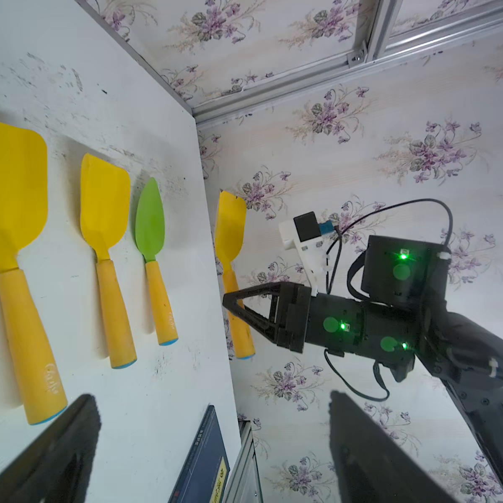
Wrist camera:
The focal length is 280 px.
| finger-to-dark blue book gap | 450 millimetres. |
